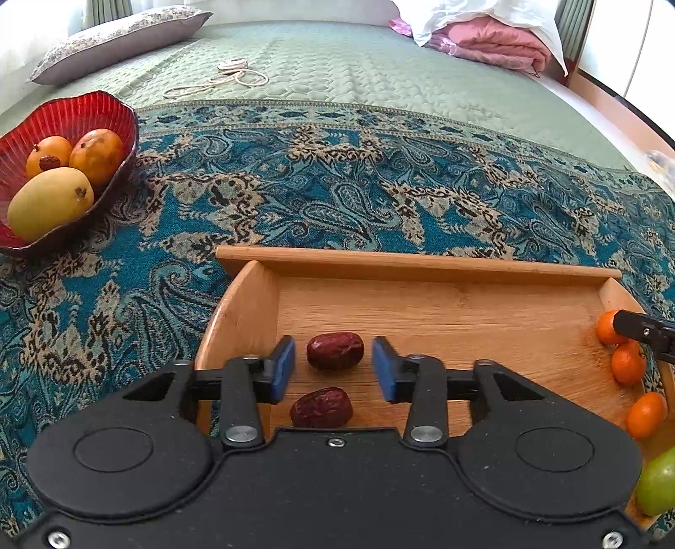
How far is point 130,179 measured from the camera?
27.1 cm

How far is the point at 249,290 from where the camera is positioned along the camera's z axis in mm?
182

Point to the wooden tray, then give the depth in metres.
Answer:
(422, 266), 0.208 metres

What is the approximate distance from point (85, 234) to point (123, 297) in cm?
10.2

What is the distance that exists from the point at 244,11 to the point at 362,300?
148.9 centimetres

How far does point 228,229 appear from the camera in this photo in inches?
9.54

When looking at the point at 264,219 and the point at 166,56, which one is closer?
the point at 264,219

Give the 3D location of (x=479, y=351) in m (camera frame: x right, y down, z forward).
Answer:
(0.094, 0.056, 0.188)

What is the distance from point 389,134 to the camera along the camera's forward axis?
1.219 feet

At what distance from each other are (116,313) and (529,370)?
29.1 centimetres

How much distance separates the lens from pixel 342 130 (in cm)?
36.1

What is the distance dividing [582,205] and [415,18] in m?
1.011

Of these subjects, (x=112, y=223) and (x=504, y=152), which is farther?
(x=504, y=152)

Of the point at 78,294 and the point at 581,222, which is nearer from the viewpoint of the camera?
the point at 78,294

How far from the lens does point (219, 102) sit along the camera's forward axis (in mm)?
388

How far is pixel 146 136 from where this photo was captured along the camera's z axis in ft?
1.090

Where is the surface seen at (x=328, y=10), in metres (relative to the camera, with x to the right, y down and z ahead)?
(-0.033, -1.147, 1.061)

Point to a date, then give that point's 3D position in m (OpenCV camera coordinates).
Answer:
[335, 351], at (-0.001, 0.045, 0.164)

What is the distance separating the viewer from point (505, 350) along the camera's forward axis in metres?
0.190
